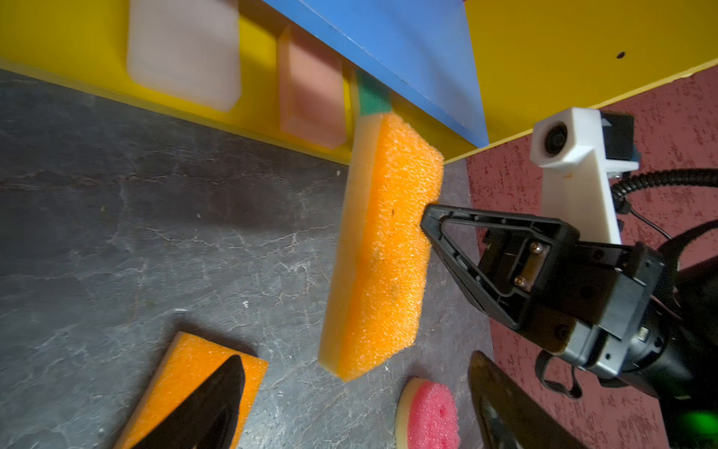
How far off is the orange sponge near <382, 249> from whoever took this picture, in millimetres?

about 126 mm

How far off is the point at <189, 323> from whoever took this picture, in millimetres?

about 192 mm

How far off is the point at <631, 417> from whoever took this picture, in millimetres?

about 469 mm

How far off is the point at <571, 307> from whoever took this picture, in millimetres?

about 136 mm

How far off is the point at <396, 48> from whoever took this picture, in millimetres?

about 188 mm

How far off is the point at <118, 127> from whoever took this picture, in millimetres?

about 182 mm

